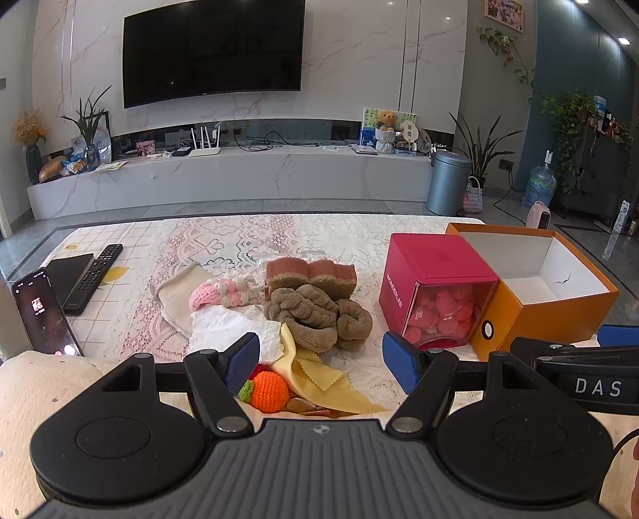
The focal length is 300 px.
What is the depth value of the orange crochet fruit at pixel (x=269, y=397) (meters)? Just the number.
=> 0.254
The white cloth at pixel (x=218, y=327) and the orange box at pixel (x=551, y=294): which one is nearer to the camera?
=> white cloth
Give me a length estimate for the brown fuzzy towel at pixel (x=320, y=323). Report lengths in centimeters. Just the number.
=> 12.5
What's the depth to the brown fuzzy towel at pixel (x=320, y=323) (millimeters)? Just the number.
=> 338
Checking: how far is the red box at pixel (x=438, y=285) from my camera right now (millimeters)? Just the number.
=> 324
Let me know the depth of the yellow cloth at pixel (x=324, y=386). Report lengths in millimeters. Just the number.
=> 298
